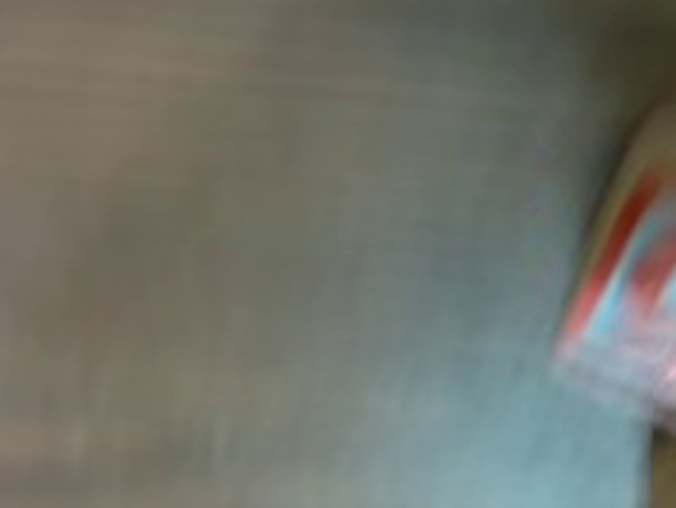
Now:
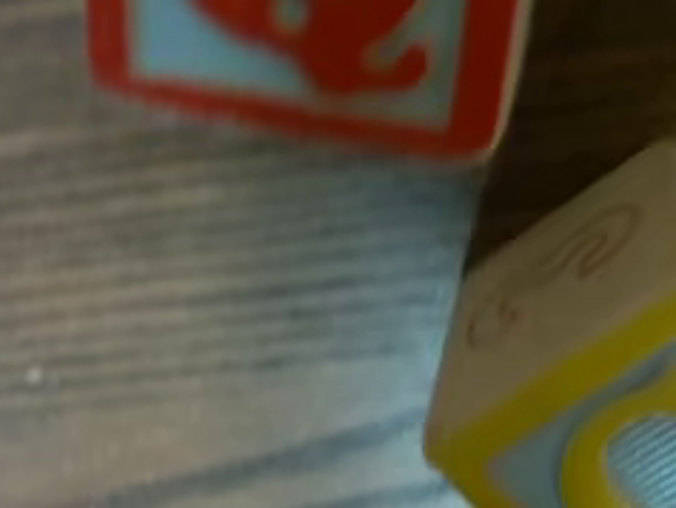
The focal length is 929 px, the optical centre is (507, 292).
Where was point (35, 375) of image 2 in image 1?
[361, 437]
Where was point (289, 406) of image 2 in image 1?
[519, 496]
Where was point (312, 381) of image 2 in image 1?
[540, 484]
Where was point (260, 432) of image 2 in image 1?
[493, 507]
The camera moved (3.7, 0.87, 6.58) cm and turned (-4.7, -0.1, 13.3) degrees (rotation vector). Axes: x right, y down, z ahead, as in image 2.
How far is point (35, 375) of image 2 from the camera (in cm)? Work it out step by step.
Same point in image 1: (361, 437)
Lens distortion: small
With the camera's turn undone = (361, 437) rotated by (4.7, 0.1, -13.3) degrees = (392, 389)
Disparity in x = 392 - 35 = 357 px
Pixels from centre = 392 - 507 = -115 px
Depth = (focal length × move right - pixels from centre × move ahead) / disparity = (929 × 3.7 - (-115) × 6.58) / 357 = (3437.3 - (-756.7)) / 357 = 4194 / 357 = 11.7 cm
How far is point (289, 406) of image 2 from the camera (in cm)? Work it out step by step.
Same point in image 1: (519, 496)
Lens distortion: small
With the camera's turn undone = (519, 496) rotated by (4.7, 0.1, -13.3) degrees = (558, 410)
Disparity in x = 558 - 289 = 269 px
Pixels from centre = 558 - 507 = 51 px
Depth = (focal length × move right - pixels from centre × move ahead) / disparity = (929 × 3.7 - 51 × 6.58) / 269 = (3437.3 - 335.58) / 269 = 3101.72 / 269 = 11.5 cm
